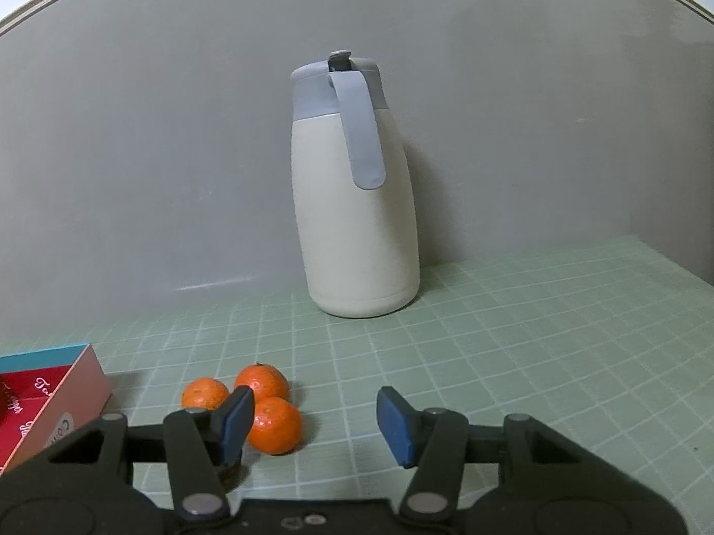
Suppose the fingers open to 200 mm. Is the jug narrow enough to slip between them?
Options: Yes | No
Yes
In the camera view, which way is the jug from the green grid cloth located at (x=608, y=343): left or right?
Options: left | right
left
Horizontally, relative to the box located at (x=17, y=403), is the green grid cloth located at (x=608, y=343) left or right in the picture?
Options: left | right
right
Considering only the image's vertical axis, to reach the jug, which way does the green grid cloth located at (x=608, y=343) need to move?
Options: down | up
up
